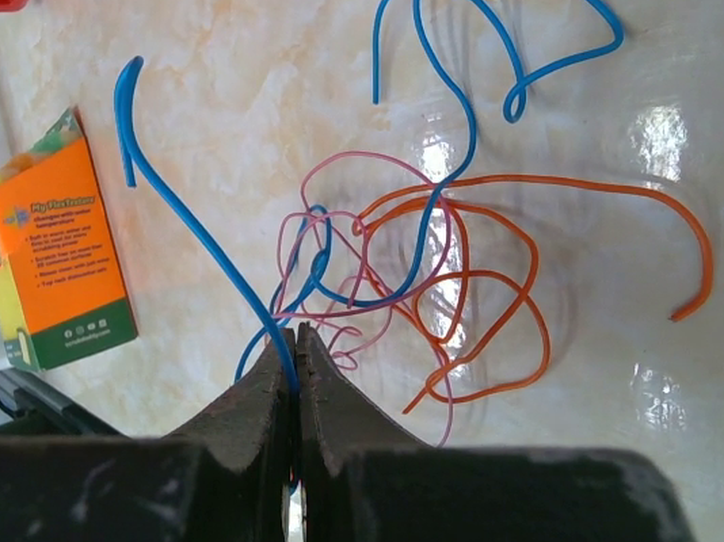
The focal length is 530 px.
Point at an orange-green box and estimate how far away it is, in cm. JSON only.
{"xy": [41, 226], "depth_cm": 32.4}
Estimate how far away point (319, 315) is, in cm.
22.1
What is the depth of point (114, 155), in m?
0.327
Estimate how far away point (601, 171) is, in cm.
13.6
